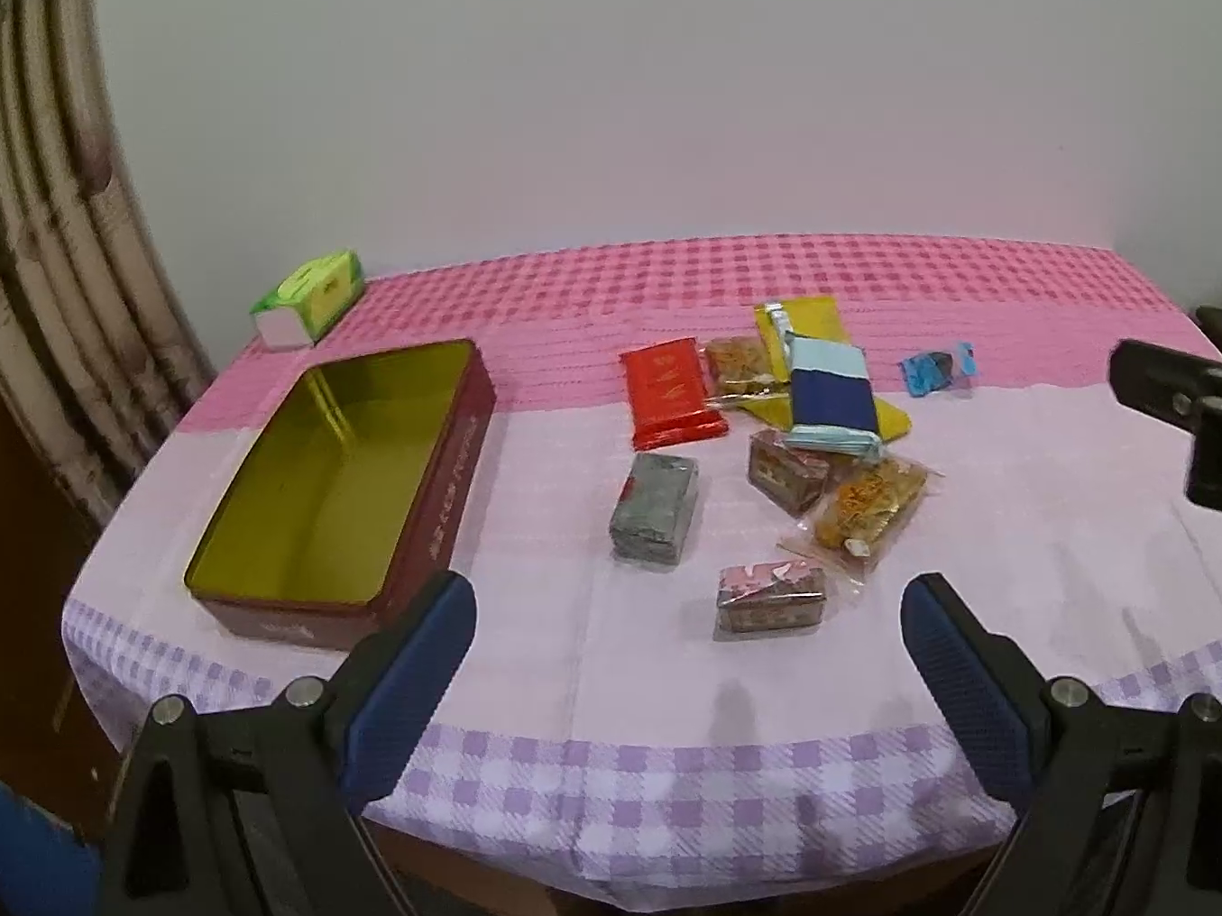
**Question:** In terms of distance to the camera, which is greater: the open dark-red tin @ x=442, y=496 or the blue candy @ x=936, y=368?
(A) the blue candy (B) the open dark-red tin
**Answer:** (A) the blue candy

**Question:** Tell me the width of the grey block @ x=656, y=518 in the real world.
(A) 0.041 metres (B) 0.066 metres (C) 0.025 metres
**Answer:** (A) 0.041 metres

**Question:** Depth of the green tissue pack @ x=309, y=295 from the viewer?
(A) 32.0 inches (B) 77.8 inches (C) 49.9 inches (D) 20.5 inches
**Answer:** (D) 20.5 inches

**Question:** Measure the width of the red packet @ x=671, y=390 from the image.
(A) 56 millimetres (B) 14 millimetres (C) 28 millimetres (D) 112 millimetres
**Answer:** (A) 56 millimetres

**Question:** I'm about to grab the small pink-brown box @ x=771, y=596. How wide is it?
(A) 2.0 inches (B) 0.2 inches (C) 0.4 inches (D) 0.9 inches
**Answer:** (A) 2.0 inches

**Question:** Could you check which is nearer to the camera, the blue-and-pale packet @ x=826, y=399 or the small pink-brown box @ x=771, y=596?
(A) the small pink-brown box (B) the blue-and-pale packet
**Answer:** (A) the small pink-brown box

